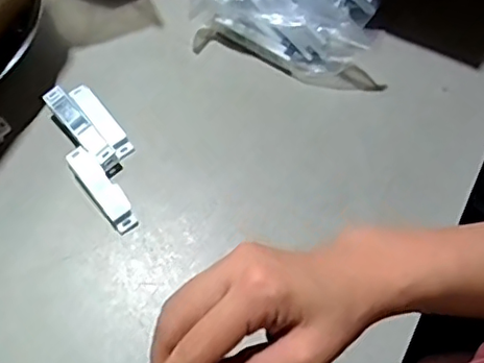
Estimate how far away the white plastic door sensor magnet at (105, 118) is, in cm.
62.4
